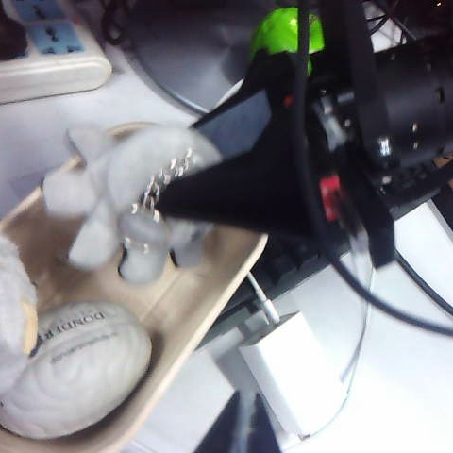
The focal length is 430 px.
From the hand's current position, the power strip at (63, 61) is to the left.
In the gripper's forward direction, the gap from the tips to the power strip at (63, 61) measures 29.2 cm.
